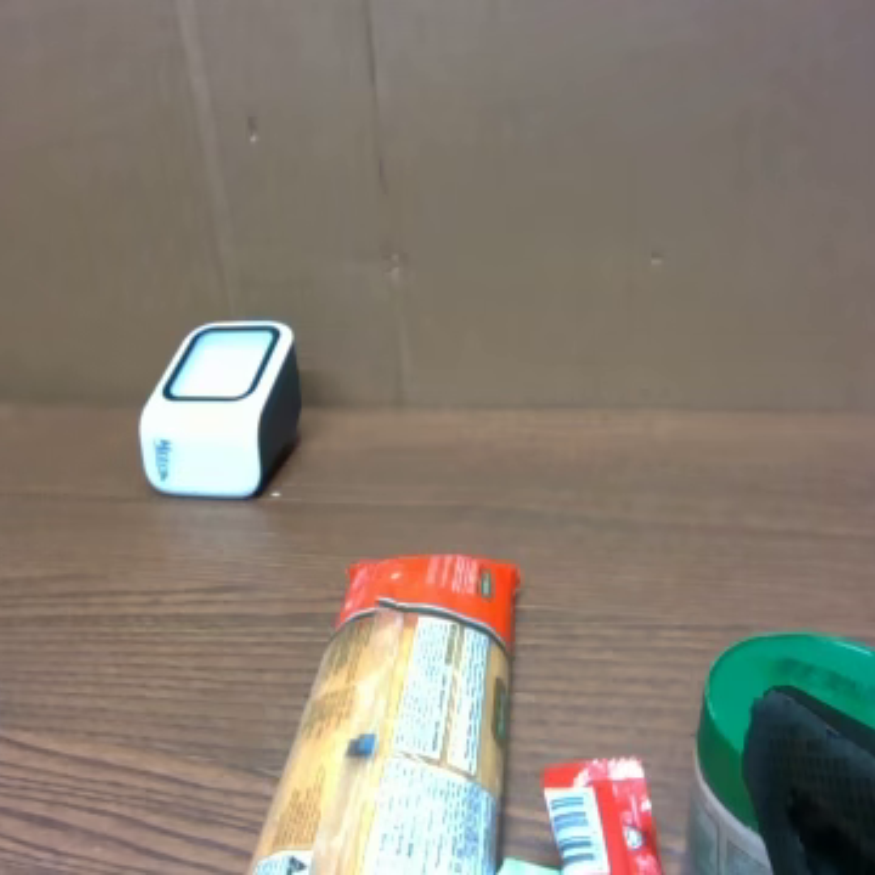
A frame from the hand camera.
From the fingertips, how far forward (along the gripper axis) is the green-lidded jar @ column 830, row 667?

The green-lidded jar @ column 830, row 667 is 112 mm ahead.

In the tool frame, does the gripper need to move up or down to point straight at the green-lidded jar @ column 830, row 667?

It's down.

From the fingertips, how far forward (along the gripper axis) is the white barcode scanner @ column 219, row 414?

The white barcode scanner @ column 219, row 414 is 411 mm ahead.

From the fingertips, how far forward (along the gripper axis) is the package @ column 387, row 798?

The package @ column 387, row 798 is 119 mm ahead.

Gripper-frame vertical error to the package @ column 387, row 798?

It's 151 mm down.

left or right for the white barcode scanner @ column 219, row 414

I'm going with left.

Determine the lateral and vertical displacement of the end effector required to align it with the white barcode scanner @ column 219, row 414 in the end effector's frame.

You'd move 104 mm left and 135 mm down.

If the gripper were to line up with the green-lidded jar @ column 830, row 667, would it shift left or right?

Right.

